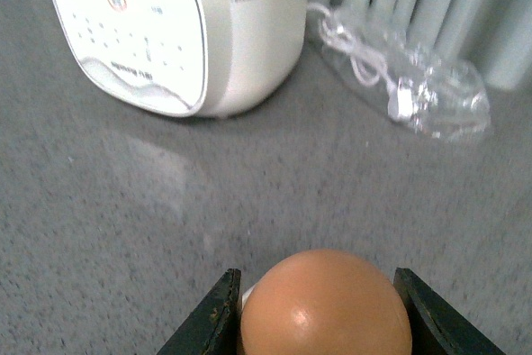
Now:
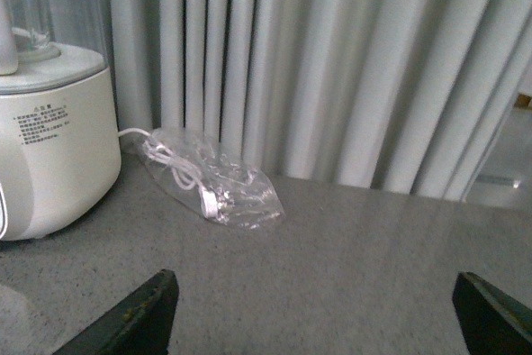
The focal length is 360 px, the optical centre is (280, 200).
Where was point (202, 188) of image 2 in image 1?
[390, 85]
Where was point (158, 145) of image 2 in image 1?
[339, 28]
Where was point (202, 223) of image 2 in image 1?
[388, 127]
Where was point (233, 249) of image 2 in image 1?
[428, 162]
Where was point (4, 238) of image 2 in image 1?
[197, 111]
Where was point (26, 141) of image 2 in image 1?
out of view
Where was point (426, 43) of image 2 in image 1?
out of view
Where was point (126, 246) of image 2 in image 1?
[309, 139]
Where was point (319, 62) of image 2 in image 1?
out of view
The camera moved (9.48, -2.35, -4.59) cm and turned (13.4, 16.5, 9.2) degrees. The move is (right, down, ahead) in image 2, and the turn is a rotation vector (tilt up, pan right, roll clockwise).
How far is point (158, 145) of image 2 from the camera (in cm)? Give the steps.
Same point in image 1: (339, 28)
Lens distortion: small
Corrected for the turn = (339, 28) rotated by (-13.4, -16.5, -9.2) degrees = (214, 124)
Shift in x = 214 - 158 = 56 px
Pixels from centre = 214 - 280 = -66 px
Depth = (focal length × move right - pixels from centre × move ahead) / shift = (360 × 9.48 - (-66) × (-4.59)) / 56 = (3412.8 - 302.94) / 56 = 3109.86 / 56 = 55.5 cm
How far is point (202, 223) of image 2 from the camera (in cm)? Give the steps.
Same point in image 1: (388, 127)
Lens distortion: small
Corrected for the turn = (388, 127) rotated by (-13.4, -16.5, -9.2) degrees = (275, 206)
Shift in x = 275 - 202 = 73 px
Pixels from centre = 275 - 280 = -5 px
Depth = (focal length × move right - pixels from centre × move ahead) / shift = (360 × 9.48 - (-5) × (-4.59)) / 73 = (3412.8 - 22.95) / 73 = 3389.85 / 73 = 46.4 cm
